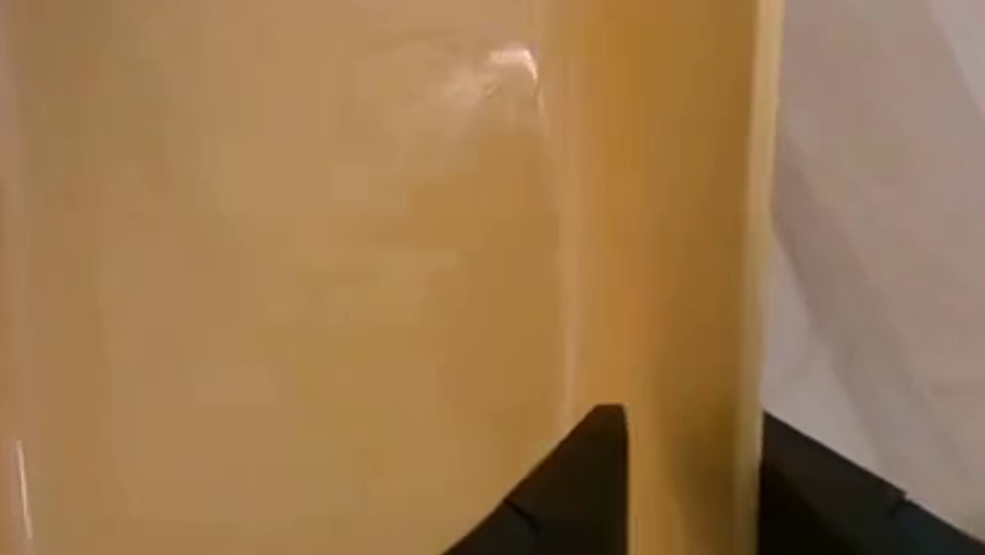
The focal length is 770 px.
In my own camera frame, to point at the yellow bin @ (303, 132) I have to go up.
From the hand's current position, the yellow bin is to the left.
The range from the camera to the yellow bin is 15.4cm.
